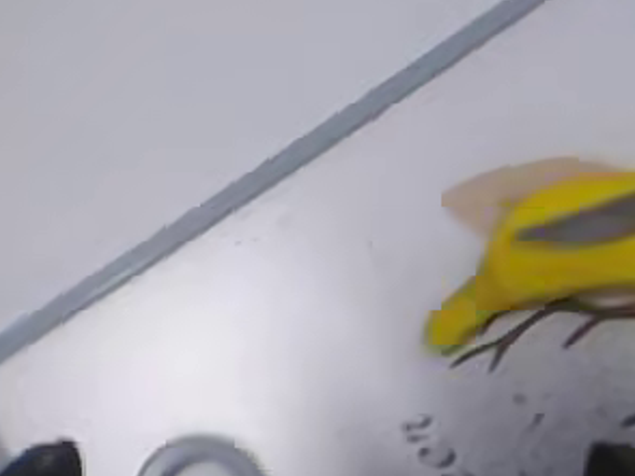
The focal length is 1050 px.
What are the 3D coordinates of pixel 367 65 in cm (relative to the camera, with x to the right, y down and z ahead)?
(1.5, -5.2, 32.2)

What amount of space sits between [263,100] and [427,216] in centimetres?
6.2

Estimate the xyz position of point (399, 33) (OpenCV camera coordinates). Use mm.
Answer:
(25, -62, 323)

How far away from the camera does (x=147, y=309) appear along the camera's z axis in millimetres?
310

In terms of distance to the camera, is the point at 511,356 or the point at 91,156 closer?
the point at 511,356

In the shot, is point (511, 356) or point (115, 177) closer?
point (511, 356)

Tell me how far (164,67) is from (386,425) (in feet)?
0.420

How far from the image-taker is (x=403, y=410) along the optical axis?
0.300 m

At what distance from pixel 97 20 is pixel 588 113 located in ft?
0.501

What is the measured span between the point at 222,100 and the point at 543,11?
0.100 m

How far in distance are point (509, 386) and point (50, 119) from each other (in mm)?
160

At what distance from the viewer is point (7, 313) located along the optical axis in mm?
316

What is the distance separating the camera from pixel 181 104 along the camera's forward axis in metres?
0.324

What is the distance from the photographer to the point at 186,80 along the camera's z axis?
1.068 ft

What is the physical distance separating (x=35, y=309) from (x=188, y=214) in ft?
0.177

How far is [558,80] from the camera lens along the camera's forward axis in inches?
12.35

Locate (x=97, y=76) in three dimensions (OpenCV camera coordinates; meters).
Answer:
(-0.068, -0.050, 0.328)

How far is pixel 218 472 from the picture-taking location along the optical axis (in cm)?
30.2

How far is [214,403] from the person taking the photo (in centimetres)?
30.4

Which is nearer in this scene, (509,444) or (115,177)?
(509,444)

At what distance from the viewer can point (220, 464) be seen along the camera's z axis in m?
0.300
